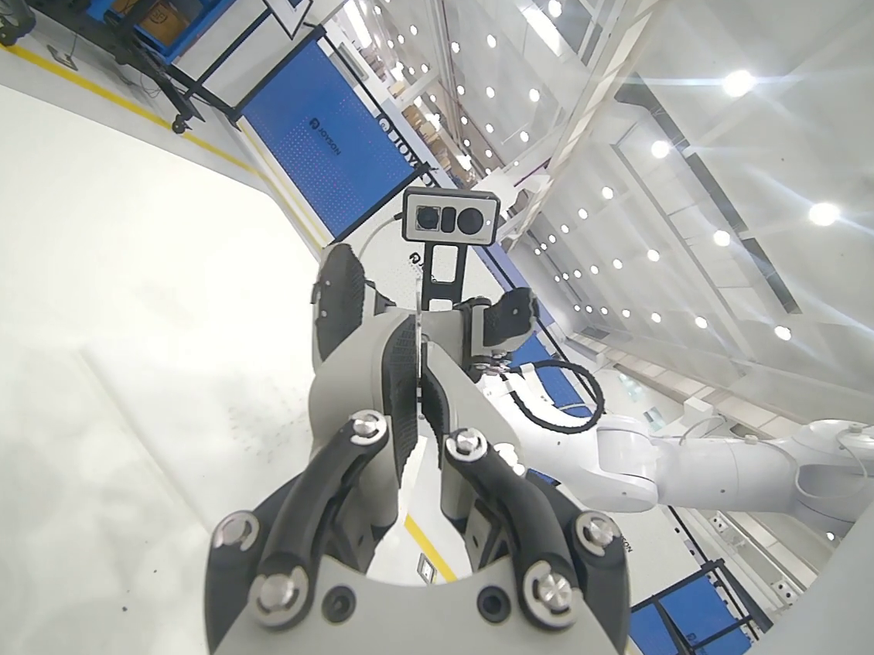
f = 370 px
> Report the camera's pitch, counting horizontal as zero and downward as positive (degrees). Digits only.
9
